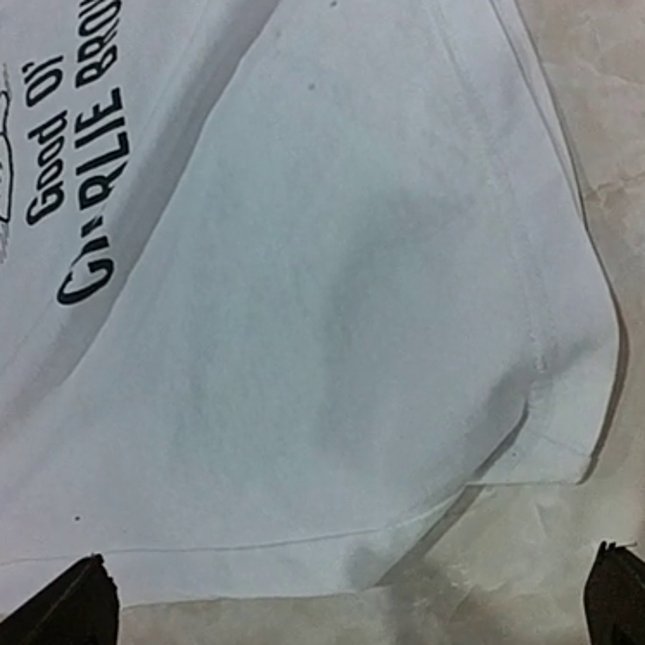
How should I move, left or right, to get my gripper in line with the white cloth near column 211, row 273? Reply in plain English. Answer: To bring the tool in line with the white cloth near column 211, row 273, nudge it left.
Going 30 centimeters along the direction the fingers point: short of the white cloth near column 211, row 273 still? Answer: No.
